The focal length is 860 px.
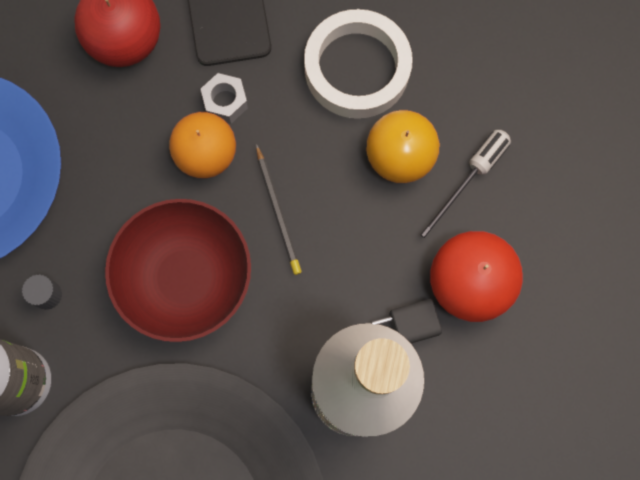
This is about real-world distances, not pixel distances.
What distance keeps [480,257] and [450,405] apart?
14.1cm

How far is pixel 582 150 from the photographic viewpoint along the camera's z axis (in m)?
0.818

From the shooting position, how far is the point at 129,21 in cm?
76.9

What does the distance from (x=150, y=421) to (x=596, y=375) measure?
40.0cm

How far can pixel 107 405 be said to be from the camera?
746 millimetres

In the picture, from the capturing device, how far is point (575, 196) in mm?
808

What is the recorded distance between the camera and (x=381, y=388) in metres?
0.468

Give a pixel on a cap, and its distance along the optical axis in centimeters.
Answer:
(42,292), 75.1 centimeters

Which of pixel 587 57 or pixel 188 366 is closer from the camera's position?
pixel 188 366

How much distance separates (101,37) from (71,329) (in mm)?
264

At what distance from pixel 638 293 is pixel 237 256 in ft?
1.212

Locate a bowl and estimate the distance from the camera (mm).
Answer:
(178, 270), 783 mm

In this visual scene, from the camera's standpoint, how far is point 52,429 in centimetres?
73.7

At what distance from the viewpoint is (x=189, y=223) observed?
0.781 metres

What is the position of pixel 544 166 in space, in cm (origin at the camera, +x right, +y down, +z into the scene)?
(21.3, -7.0, 81.4)

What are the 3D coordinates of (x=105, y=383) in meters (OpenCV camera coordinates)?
(-0.187, 0.125, 0.746)

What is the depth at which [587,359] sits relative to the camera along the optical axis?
2.539ft

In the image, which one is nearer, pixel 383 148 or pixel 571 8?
pixel 383 148

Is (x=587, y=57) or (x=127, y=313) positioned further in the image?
(x=587, y=57)
